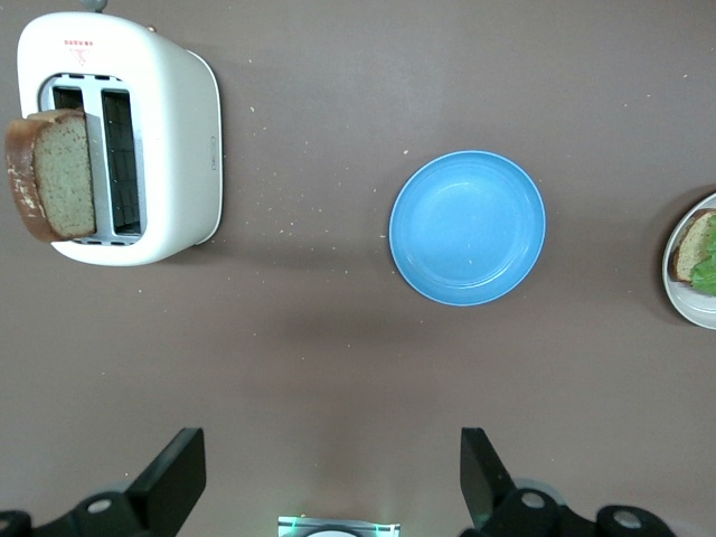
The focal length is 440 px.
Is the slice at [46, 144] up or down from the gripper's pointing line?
up
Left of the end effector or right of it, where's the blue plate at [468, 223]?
right
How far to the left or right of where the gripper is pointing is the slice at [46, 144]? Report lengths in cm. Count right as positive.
-23.6
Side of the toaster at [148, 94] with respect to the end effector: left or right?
left
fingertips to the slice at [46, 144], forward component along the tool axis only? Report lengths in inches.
7.3
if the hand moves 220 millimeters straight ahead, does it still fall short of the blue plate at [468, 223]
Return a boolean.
true
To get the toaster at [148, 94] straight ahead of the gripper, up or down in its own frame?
up
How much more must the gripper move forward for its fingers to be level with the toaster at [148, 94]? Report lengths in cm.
23.0
